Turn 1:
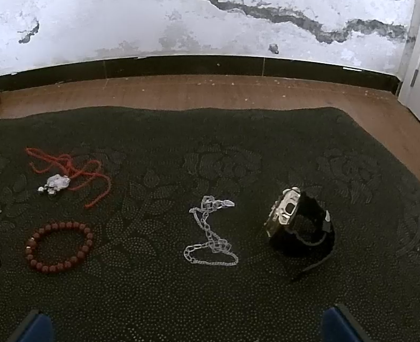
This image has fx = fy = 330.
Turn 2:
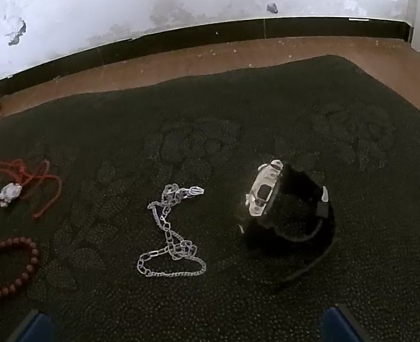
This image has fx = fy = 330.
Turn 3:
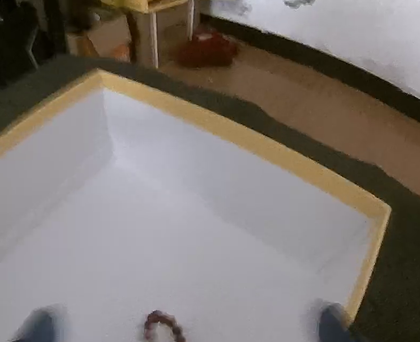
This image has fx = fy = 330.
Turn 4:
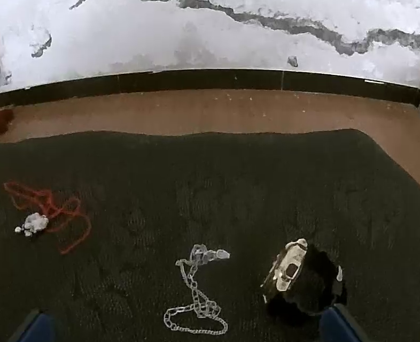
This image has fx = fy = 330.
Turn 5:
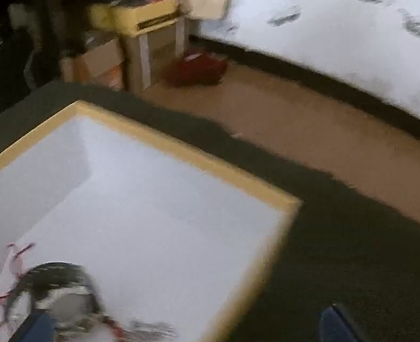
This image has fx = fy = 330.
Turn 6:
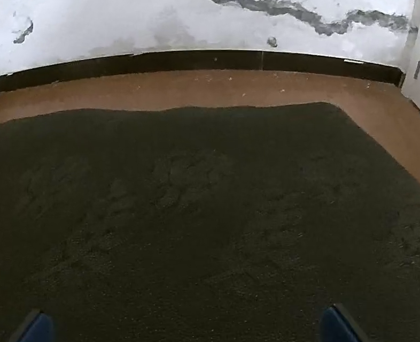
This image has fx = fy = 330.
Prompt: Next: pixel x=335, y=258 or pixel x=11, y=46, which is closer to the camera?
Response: Pixel x=335, y=258.

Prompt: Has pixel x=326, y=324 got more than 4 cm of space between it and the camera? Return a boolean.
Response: True

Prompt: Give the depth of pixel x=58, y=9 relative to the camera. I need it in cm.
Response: 132.0 cm.

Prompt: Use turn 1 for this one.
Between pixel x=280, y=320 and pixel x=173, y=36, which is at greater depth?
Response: Pixel x=173, y=36.

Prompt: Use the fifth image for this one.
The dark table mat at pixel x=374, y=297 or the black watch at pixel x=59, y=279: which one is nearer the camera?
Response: The black watch.

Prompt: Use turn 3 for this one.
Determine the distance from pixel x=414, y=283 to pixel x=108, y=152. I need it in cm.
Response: 33.0 cm.

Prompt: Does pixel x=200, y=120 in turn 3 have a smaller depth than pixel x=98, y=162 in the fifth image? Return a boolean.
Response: True

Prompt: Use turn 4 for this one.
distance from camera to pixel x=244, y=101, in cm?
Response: 149.6 cm.

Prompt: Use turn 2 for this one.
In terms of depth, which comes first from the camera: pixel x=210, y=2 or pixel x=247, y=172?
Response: Pixel x=247, y=172.

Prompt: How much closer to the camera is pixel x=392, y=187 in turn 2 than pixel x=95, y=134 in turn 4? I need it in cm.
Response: 19.5 cm.

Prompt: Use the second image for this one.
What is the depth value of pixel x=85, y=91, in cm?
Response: 137.9 cm.

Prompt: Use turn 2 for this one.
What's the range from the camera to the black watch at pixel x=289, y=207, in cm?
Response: 24.5 cm.

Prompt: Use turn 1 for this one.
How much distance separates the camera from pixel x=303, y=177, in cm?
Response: 38.3 cm.

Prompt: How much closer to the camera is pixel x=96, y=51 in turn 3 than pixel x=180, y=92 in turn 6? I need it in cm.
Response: 40.5 cm.

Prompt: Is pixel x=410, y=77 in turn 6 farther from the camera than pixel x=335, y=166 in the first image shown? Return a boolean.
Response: True

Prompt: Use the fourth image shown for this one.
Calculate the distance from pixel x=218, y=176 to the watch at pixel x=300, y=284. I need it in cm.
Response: 17.3 cm.

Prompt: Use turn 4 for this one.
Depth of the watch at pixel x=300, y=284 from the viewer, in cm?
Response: 22.2 cm.

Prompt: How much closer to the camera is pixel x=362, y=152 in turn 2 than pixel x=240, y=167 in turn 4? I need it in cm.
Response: 9.7 cm.

